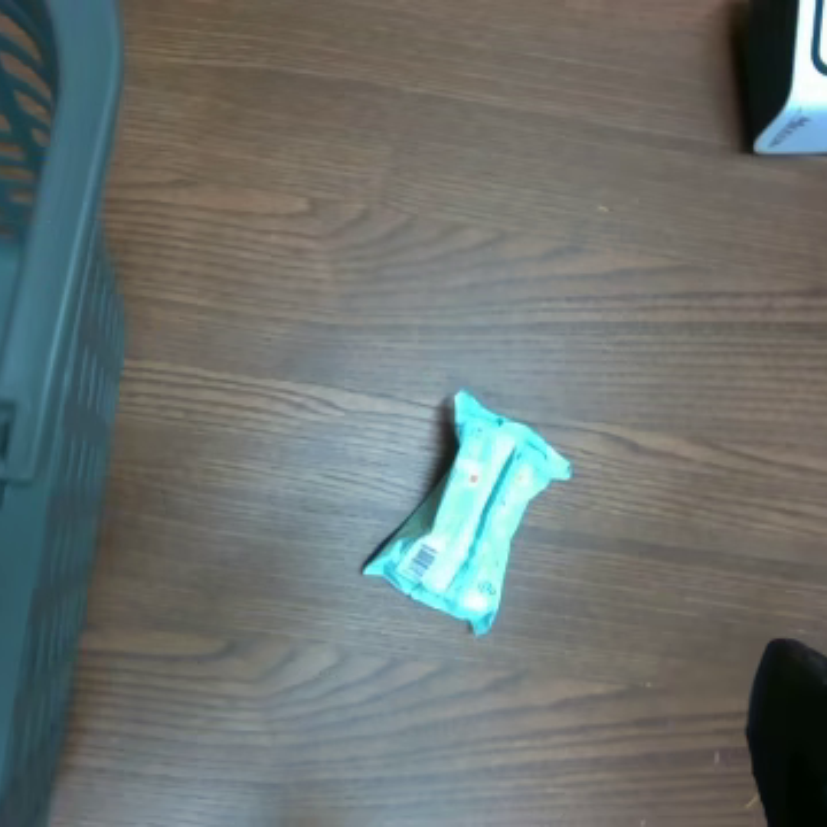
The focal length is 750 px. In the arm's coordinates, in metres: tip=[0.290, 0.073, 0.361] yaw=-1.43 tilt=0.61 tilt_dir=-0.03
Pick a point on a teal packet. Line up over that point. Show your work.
Teal packet: pixel (444, 554)
Spot straight below the gripper: (275, 557)
Offset right in the picture ≈ 0.098 m
Offset up in the picture ≈ 0.003 m
Picture right, in the arm's axes = (cos(yaw), sin(yaw)) = (cos(-1.43), sin(-1.43)) = (0.140, -0.990)
Picture up, in the arm's axes = (-sin(yaw), cos(yaw)) = (0.990, 0.140)
Move = offset right × picture right + offset up × picture up = 0.098 × (0.140, -0.990) + 0.003 × (0.990, 0.140) = (0.017, -0.097) m
Goal = tip + move = (0.290, 0.073) + (0.017, -0.097) = (0.307, -0.024) m
Length of the move = √(0.017² + (-0.097)²) = 0.098 m
Lined up already (within 0.02 m)? 0.098 ≥ 0.02, so no
